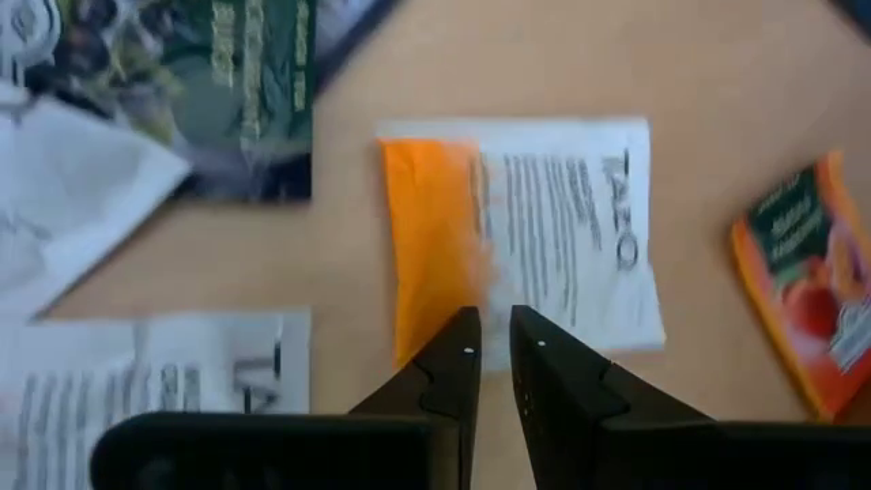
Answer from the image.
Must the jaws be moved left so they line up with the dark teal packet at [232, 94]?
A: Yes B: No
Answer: A
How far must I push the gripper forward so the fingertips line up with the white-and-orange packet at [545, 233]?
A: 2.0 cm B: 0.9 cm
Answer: A
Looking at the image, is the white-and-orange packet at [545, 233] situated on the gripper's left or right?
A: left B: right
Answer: B
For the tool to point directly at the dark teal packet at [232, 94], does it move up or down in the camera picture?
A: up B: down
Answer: A
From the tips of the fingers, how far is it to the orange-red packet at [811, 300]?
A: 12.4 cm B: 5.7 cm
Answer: A
